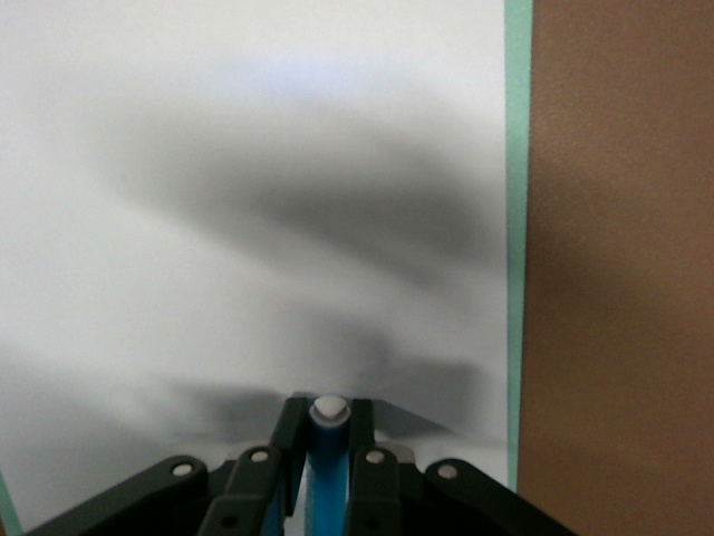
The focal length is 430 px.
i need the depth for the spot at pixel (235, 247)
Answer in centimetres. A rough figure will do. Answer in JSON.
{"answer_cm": 15}
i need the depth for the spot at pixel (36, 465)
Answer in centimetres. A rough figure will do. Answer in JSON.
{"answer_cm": 18}
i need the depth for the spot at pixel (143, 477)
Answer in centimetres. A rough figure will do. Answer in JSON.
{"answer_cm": 11}
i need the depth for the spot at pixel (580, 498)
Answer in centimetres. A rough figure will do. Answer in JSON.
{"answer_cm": 17}
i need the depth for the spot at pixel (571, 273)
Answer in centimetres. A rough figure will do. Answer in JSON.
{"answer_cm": 14}
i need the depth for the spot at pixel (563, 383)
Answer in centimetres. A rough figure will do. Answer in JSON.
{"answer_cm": 15}
